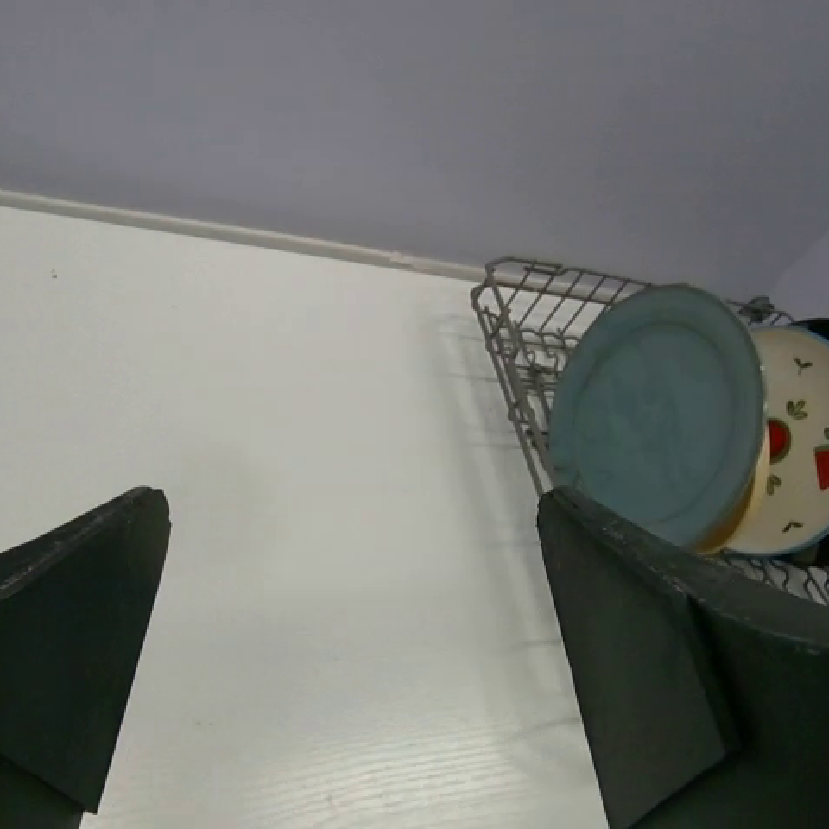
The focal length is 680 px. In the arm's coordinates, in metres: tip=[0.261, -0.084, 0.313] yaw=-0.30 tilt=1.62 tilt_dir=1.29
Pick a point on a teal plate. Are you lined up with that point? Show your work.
Teal plate: pixel (651, 417)
Going straight down, the gripper lands at: (182, 810)
Gap right in the picture ≈ 0.293 m
Gap up in the picture ≈ 0.268 m
Picture right, in the arm's axes = (cos(yaw), sin(yaw)) = (cos(-0.30), sin(-0.30)) = (0.955, -0.296)
Picture up, in the arm's axes = (-sin(yaw), cos(yaw)) = (0.296, 0.955)
Move = gap right · picture right + gap up · picture up = 0.293 · (0.955, -0.296) + 0.268 · (0.296, 0.955) = (0.359, 0.169) m
Goal = tip + move = (0.261, -0.084) + (0.359, 0.169) = (0.620, 0.085) m
Distance to move = √(0.359² + 0.169²) = 0.397 m
Lined up (within 0.02 m)? 0.397 ≥ 0.02, so no
